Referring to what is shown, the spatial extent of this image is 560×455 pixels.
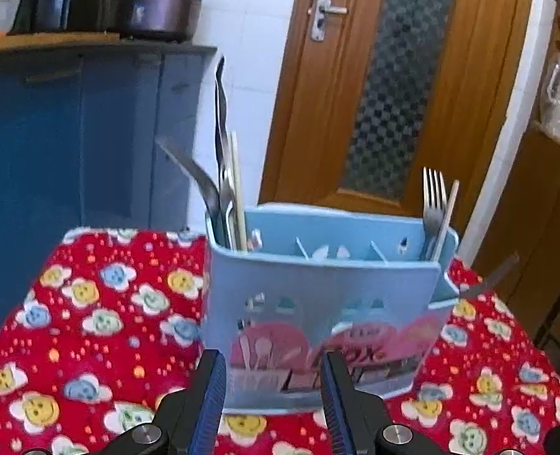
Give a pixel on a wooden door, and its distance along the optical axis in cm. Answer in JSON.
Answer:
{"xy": [402, 43], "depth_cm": 121.8}

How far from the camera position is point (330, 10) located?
1181 mm

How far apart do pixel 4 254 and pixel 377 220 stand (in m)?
0.59

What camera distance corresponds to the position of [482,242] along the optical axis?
1.34 meters

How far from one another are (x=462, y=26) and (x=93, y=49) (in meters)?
1.21

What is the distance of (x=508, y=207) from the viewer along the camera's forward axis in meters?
1.20

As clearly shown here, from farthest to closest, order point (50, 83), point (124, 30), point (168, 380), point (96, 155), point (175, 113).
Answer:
1. point (175, 113)
2. point (124, 30)
3. point (96, 155)
4. point (50, 83)
5. point (168, 380)

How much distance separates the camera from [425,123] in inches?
52.28

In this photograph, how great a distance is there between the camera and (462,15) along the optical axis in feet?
3.71

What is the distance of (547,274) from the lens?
887mm

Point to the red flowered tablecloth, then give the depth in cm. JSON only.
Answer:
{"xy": [86, 334], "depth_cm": 29.8}

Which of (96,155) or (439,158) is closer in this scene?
(96,155)

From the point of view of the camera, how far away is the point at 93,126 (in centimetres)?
72.9

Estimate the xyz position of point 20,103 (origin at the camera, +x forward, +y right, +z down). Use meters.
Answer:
(0.484, -0.408, -0.207)

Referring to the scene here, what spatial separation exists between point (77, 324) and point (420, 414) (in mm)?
308

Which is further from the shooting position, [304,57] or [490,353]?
[304,57]

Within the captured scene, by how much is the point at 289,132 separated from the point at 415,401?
4.037 ft

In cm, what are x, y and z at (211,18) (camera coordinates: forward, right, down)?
(126.9, -25.2, -78.9)

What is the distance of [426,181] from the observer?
29.6 cm

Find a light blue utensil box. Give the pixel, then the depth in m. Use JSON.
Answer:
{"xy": [322, 315], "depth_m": 0.227}
